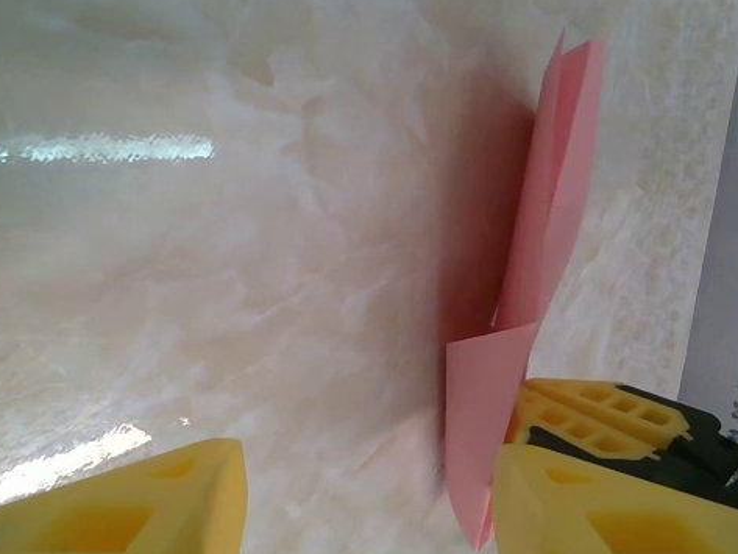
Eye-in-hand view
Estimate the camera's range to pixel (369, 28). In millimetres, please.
176mm

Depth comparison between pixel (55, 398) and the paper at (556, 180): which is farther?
the paper at (556, 180)

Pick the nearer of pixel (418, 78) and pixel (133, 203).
pixel (133, 203)

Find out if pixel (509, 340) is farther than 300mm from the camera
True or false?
false

